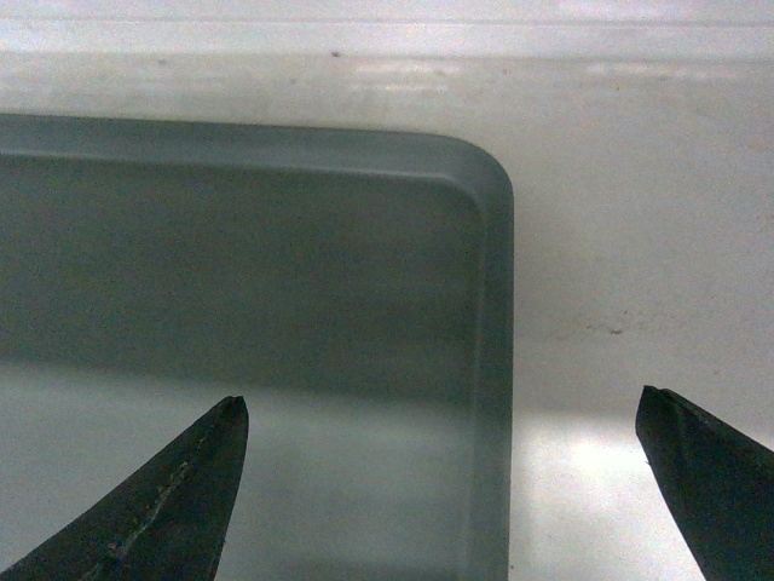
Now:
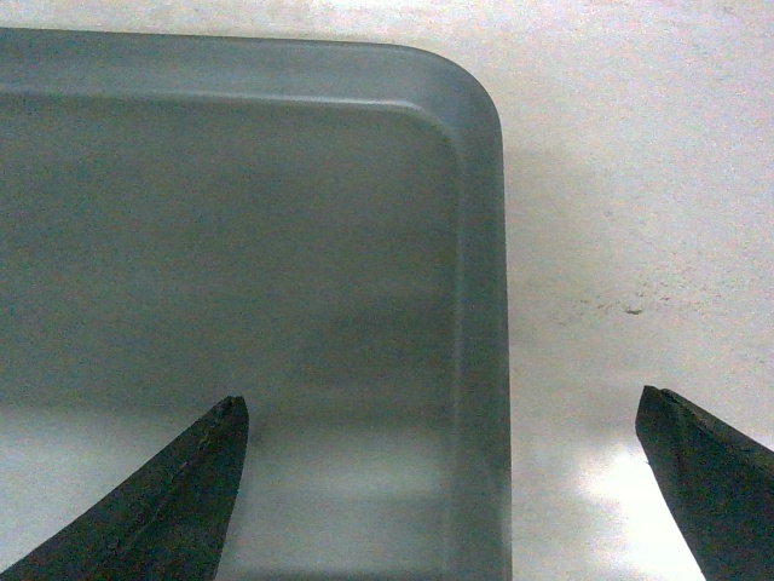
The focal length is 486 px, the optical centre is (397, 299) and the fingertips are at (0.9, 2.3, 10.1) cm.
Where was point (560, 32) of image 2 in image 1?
[566, 127]
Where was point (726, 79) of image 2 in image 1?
[698, 161]
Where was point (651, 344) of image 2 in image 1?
[630, 357]
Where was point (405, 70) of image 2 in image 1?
[443, 153]
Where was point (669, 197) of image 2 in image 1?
[647, 248]
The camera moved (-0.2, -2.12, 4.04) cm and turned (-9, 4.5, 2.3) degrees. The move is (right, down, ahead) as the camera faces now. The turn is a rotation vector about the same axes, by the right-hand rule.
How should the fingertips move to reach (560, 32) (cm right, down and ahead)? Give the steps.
Match in image 1: (566, 127)
Lens distortion: small
Without the rotation = (566, 127) rotated by (9, -4.5, -2.3) degrees = (526, 34)
Disparity in x = 526 - 560 = -34 px
Pixels from centre = 526 - 397 = 129 px
Depth = (focal length × move right - pixels from centre × move ahead) / disparity = (486 × (-0.2) - 129 × 4.04) / (-34) = (-97.2 - 521.16) / (-34) = -618.36 / (-34) = 18.2 cm
Right of the camera = (x - centre x) × depth / focal length = (560 - 397) × 18.2 / 486 = 6.1 cm
Down from the camera = (y - centre y) × depth / focal length = (32 - 299) × 18.2 / 486 = -10.0 cm
Offset = (right, down, depth) - fingertips = (6.1, -10.0, 18.2) - (0.9, 2.3, 10.1) = (5.2, -12.3, 8.1) cm
Between the fingers? no
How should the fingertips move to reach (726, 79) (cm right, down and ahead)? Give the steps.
Match in image 1: (698, 161)
Lens distortion: small
Without the rotation = (698, 161) rotated by (9, -4.5, -2.3) degrees = (656, 71)
Disparity in x = 656 - 726 = -70 px
Pixels from centre = 656 - 397 = 259 px
Depth = (focal length × move right - pixels from centre × move ahead) / disparity = (486 × (-0.2) - 259 × 4.04) / (-70) = (-97.2 - 1046.36) / (-70) = -1143.56 / (-70) = 16.3 cm
Right of the camera = (x - centre x) × depth / focal length = (726 - 397) × 16.3 / 486 = 11.0 cm
Down from the camera = (y - centre y) × depth / focal length = (79 - 299) × 16.3 / 486 = -7.4 cm
Offset = (right, down, depth) - fingertips = (11.0, -7.4, 16.3) - (0.9, 2.3, 10.1) = (10.1, -9.7, 6.2) cm
Between the fingers? no
